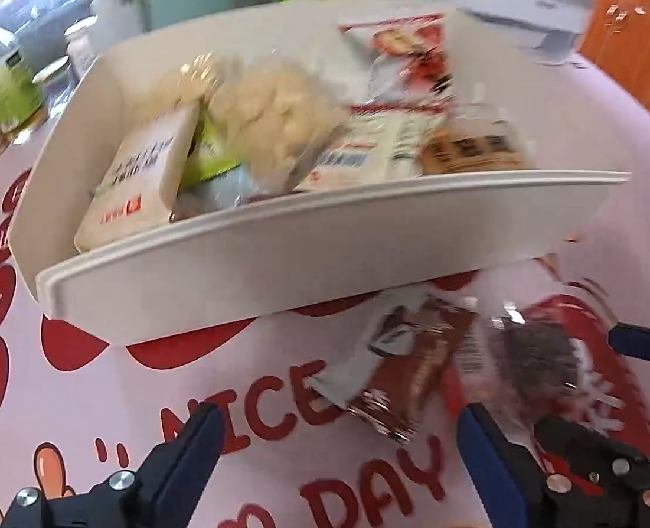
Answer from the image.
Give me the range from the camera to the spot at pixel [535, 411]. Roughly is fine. about 6 in
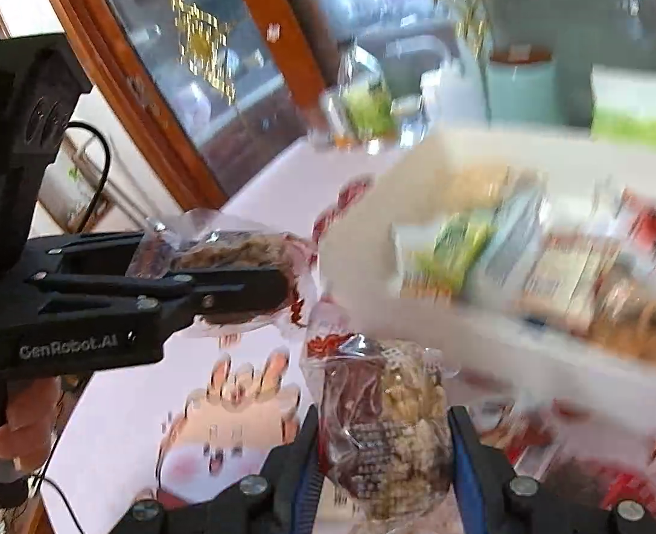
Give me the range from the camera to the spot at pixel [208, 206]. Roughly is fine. about 53 in
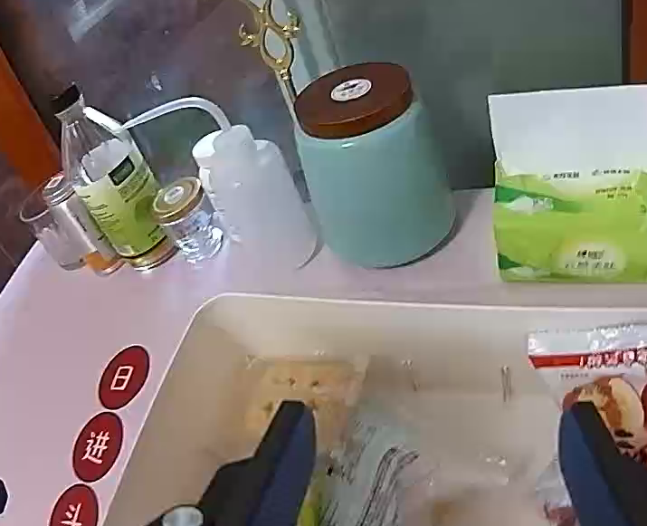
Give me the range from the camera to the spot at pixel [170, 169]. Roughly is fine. about 21 in
